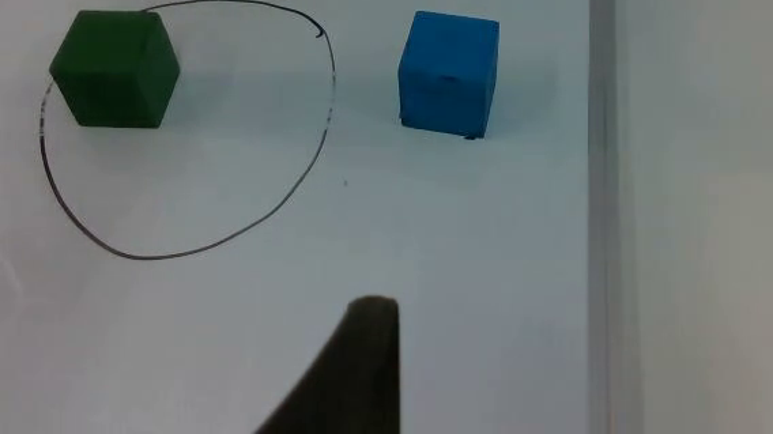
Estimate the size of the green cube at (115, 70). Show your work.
True span ≈ 7.6 cm
Edges: (49, 70), (178, 70)
Apparent span = 178 − 49 = 129 px
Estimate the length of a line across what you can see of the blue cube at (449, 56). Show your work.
True span ≈ 6.7 cm
Edges: (439, 130), (455, 15)
Apparent span = √((455 − 439)² + (130 − 15)²) = 116 px
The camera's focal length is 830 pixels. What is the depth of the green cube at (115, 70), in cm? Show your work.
Depth = focal length × true span / apparent span = 830 × 7.6 / 129 = 48.9 cm
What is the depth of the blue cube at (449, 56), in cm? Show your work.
Depth = focal length × true span / apparent span = 830 × 6.7 / 116 = 47.9 cm
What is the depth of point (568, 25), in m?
0.545
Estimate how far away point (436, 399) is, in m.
0.377
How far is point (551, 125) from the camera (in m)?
0.487
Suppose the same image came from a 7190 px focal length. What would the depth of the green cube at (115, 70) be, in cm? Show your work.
Depth = focal length × true span / apparent span = 7190 × 7.6 / 129 = 423.6 cm
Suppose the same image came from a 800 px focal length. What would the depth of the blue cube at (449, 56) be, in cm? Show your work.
Depth = focal length × true span / apparent span = 800 × 6.7 / 116 = 46.2 cm
